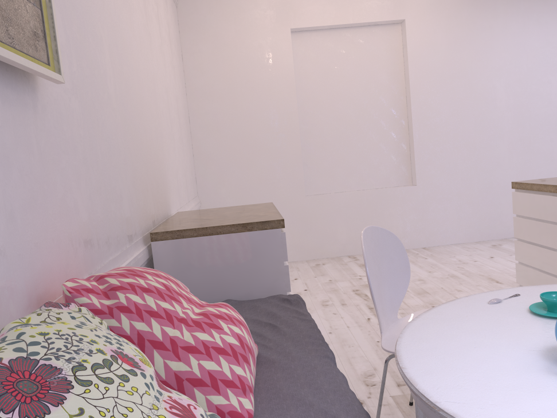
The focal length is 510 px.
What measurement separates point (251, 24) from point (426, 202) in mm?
2684

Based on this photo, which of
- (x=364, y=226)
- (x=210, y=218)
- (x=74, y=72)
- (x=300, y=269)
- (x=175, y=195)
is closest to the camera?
(x=74, y=72)

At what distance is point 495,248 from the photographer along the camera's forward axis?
5257 mm

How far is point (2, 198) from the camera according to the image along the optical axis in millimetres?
1108

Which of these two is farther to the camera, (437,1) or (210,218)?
(437,1)

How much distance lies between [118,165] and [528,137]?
16.1 feet

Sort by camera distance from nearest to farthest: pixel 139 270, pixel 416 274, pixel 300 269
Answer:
pixel 139 270, pixel 416 274, pixel 300 269

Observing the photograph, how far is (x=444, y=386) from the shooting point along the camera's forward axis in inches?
42.1

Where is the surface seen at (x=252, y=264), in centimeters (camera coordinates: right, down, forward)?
(-13, 27, 250)

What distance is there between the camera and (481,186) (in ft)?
18.5

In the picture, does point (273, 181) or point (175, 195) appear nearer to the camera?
point (175, 195)

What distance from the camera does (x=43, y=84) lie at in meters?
1.41

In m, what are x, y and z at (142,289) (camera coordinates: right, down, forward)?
(-0.34, 0.20, 1.29)

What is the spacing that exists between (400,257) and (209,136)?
3637 millimetres

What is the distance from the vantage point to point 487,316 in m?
1.47

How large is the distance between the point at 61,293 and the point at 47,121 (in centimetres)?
47

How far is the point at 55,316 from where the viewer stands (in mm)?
904

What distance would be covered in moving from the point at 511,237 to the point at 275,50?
3.33 m

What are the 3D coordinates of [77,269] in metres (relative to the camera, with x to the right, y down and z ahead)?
(-0.60, 0.18, 1.52)

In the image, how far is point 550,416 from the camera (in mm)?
918

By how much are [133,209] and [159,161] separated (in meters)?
0.89

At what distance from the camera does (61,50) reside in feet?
5.21

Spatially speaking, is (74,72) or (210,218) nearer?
(74,72)
